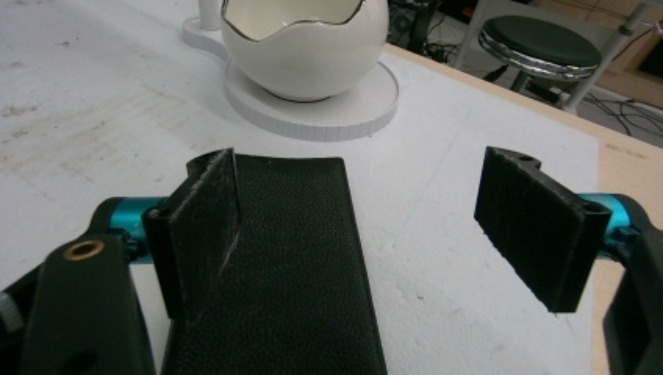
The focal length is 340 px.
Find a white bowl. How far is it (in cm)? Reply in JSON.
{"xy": [305, 44], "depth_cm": 22.6}
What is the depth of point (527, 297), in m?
0.202
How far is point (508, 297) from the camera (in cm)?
20.0
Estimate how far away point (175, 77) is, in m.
0.317
